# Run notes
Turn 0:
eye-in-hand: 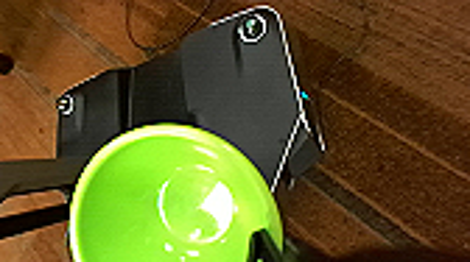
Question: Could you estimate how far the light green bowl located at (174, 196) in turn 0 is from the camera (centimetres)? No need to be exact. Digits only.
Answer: 16

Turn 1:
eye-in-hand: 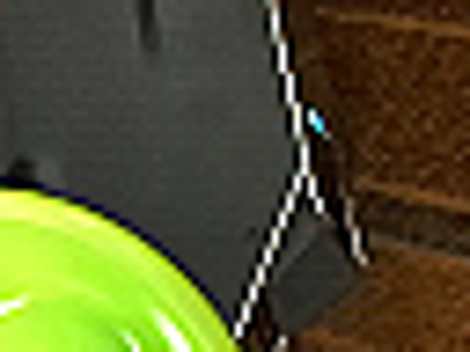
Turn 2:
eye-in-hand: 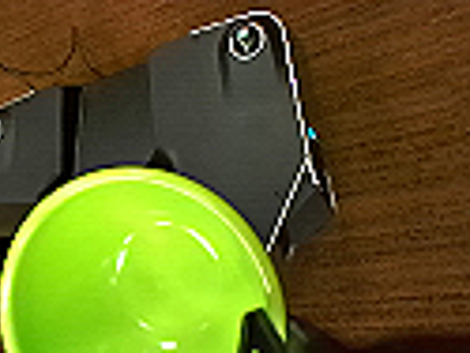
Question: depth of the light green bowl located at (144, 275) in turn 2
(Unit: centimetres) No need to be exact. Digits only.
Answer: 16

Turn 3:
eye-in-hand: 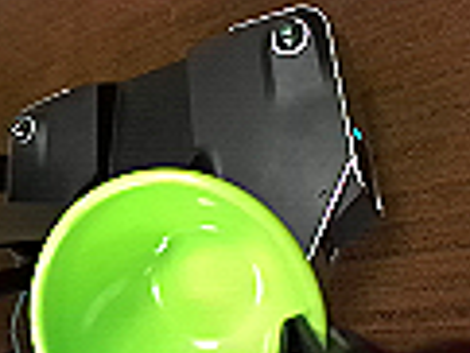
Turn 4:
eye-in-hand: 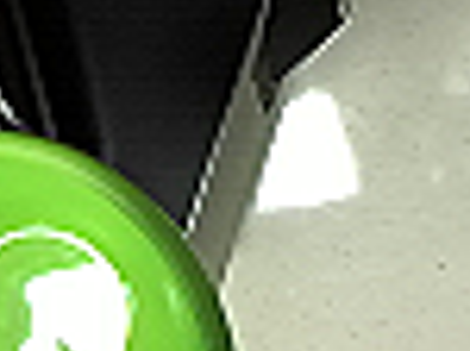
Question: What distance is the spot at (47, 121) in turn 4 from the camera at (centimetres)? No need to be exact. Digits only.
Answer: 43

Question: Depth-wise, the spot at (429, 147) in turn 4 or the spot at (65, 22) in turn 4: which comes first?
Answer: spot at (65, 22) in turn 4

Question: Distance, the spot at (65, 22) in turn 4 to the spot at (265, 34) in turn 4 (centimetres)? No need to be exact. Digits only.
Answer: 16

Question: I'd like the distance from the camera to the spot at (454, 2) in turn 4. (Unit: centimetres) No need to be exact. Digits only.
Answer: 70

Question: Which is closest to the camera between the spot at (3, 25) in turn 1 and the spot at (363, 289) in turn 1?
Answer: spot at (3, 25) in turn 1

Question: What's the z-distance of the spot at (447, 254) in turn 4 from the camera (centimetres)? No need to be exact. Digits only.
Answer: 76

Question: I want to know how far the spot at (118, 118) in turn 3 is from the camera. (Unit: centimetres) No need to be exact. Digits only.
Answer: 67

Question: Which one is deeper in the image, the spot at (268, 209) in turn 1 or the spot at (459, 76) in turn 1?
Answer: spot at (459, 76) in turn 1

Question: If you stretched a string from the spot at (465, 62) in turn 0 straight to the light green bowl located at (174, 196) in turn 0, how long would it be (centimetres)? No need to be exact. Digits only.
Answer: 77

